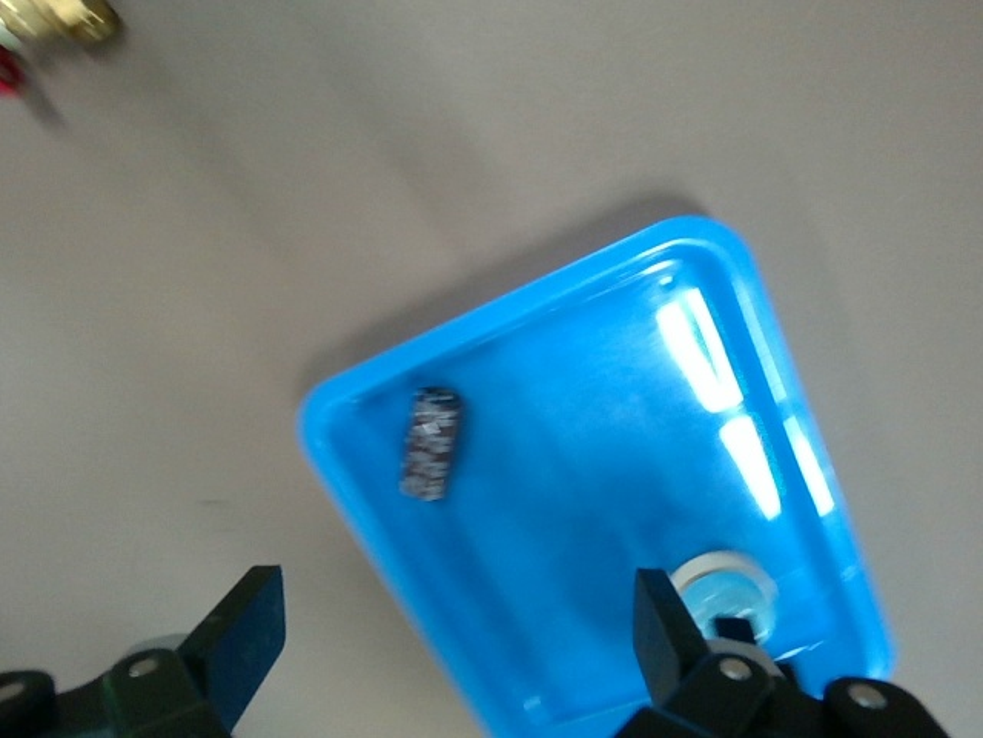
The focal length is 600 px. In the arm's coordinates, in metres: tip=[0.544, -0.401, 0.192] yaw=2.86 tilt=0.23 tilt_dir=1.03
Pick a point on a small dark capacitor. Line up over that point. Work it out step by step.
Small dark capacitor: pixel (432, 443)
Where the gripper would land: (498, 379)
Offset right in the image ≈ -0.036 m
Offset up in the image ≈ -0.029 m
Image right, in the arm's axes = (cos(yaw), sin(yaw)) = (cos(2.86), sin(2.86)) = (-0.961, 0.278)
Image up, in the arm's axes = (-sin(yaw), cos(yaw)) = (-0.278, -0.961)
Move = offset right × image right + offset up × image up = -0.036 × (-0.961, 0.278) + (-0.029) × (-0.278, -0.961) = (0.043, 0.018) m
Goal = tip + move = (0.544, -0.401) + (0.043, 0.018) = (0.587, -0.383) m
Length of the move = √(0.043² + 0.018²) = 0.047 m
Lined up already (within 0.02 m)? 0.047 ≥ 0.02, so no
